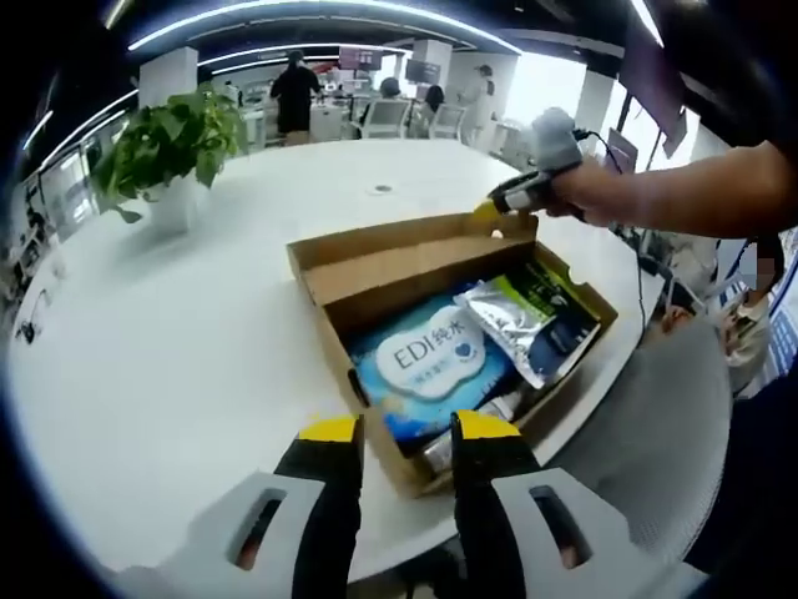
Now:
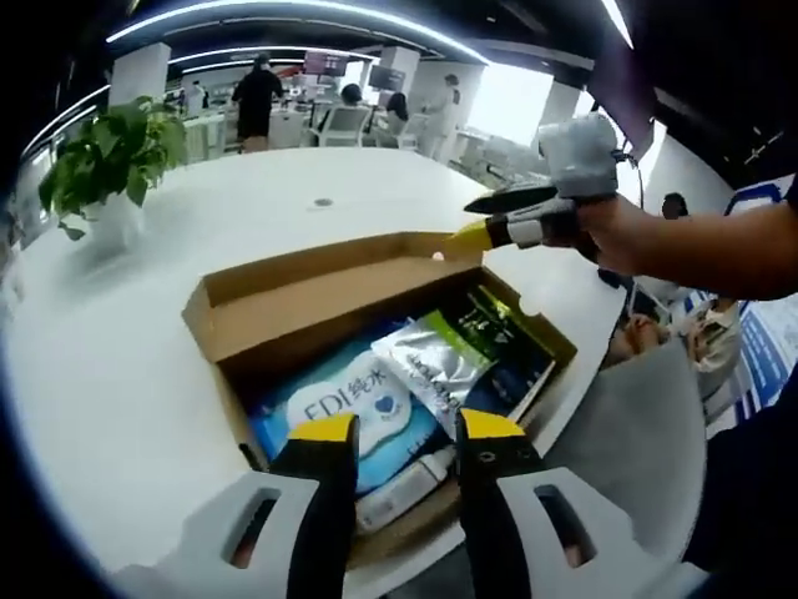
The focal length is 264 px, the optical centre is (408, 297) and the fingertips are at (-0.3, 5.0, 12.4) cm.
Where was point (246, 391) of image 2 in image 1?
[340, 338]
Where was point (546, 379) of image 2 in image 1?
[593, 338]
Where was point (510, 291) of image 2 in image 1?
[560, 262]
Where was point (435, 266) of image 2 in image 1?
[496, 240]
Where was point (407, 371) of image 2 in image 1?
[483, 319]
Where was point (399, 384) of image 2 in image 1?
[476, 332]
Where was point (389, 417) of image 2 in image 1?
[467, 360]
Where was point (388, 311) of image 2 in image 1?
[463, 273]
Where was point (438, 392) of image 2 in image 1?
[509, 338]
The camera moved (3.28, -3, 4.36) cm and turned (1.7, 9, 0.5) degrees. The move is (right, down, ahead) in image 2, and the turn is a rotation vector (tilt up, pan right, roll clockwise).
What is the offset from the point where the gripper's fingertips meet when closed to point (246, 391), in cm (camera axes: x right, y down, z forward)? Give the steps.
Same point in image 1: (340, 338)
Lens distortion: too large to triangulate
Estimated depth ≈ 16.8 cm
Right of the camera ≈ -12.7 cm
Down from the camera ≈ 7.4 cm
From the fingertips = (right, down, depth) - fingertips = (-12.7, 7.4, 16.8) - (-0.3, 5.0, 12.4) = (-12.4, 2.4, 4.4) cm
Would the fingertips close on that exact spot? no
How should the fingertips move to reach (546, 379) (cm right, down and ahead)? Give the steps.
Same point in image 1: (593, 338)
Lens distortion: too large to triangulate
Estimated depth ≈ 23.1 cm
Right of the camera ≈ 13.9 cm
Down from the camera ≈ 8.4 cm
From the fingertips = (right, down, depth) - fingertips = (13.9, 8.4, 23.1) - (-0.3, 5.0, 12.4) = (14.2, 3.4, 10.7) cm
Would the fingertips close on that exact spot? no
